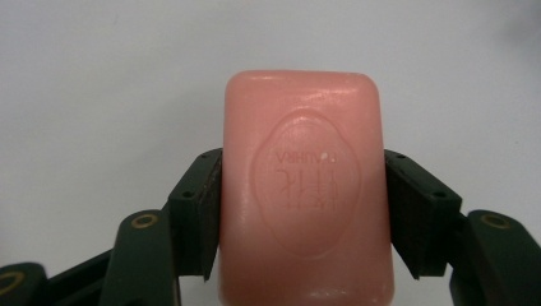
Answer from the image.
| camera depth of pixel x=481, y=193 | 152 millimeters |
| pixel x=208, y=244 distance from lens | 74 millimeters |
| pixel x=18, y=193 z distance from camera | 139 millimeters |
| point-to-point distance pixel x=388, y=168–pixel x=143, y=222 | 70 millimeters |
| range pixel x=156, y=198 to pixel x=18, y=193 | 69 millimeters |
